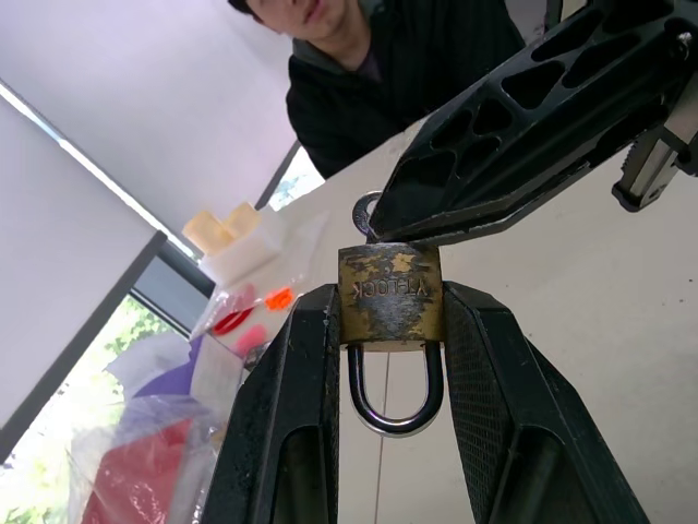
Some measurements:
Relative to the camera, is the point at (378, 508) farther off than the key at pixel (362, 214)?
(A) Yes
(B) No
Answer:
(A)
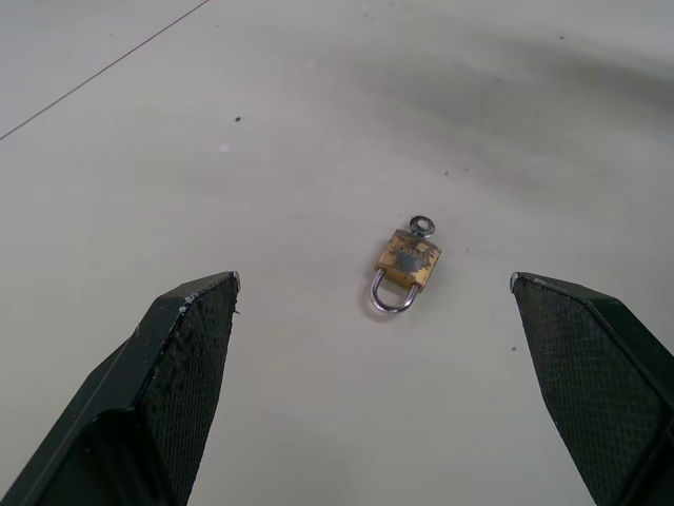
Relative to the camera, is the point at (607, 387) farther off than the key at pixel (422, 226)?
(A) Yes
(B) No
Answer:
(B)
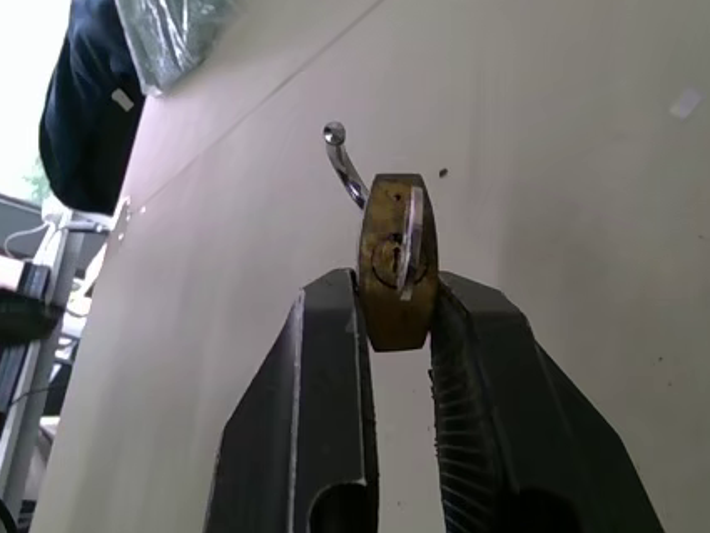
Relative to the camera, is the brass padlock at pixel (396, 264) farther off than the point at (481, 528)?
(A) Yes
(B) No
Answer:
(A)
